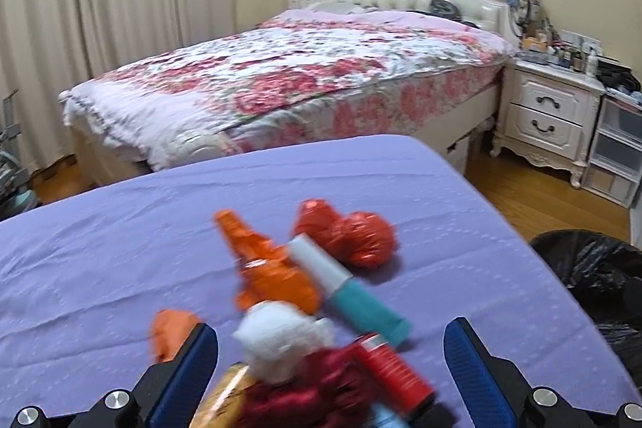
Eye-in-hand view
Question: The white tissue narrower than 20 millimeters?
Answer: nope

Question: To put the black cap @ 433,423 where the white tissue is, should it go right or left in the photo?
Answer: left

Question: The black cap @ 433,423 remains still. In the picture, must the white tissue travel down or up to get to it?
Answer: down

